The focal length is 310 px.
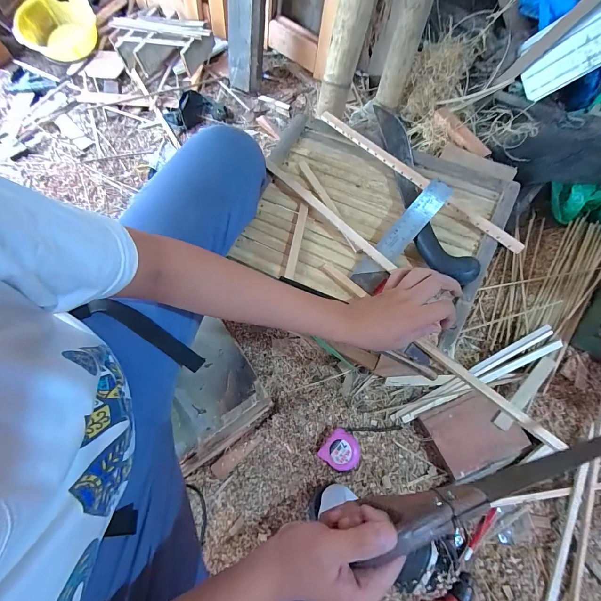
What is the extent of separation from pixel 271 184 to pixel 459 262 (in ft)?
1.08

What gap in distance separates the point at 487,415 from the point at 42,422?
30.32 inches

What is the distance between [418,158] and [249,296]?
0.38 m

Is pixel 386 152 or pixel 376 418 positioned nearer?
pixel 386 152

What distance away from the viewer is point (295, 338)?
32.25 inches

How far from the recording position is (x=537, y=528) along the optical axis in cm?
64.1

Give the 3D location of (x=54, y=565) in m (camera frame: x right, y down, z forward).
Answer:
(-0.155, 0.167, 0.196)

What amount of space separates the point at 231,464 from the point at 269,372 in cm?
22.0

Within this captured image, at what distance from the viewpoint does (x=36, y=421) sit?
0.20 m

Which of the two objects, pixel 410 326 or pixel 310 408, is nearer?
pixel 410 326

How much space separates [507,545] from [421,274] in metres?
0.63

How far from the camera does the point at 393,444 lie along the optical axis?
716 mm

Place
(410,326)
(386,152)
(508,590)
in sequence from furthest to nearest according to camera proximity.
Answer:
(508,590), (386,152), (410,326)

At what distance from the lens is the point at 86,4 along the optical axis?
4.012ft

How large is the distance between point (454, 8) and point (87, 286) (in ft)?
5.30

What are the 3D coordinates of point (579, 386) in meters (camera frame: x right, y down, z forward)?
(0.625, 0.193, 0.696)

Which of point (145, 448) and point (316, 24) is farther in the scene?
point (316, 24)

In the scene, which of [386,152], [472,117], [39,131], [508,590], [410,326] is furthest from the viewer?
[39,131]

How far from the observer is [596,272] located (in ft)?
2.45

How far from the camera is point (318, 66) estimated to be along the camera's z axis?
3.946ft

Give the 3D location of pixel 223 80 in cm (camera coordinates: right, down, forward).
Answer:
(-28.4, -81.6, 115.5)

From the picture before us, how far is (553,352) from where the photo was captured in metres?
0.71

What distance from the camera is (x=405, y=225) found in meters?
0.47
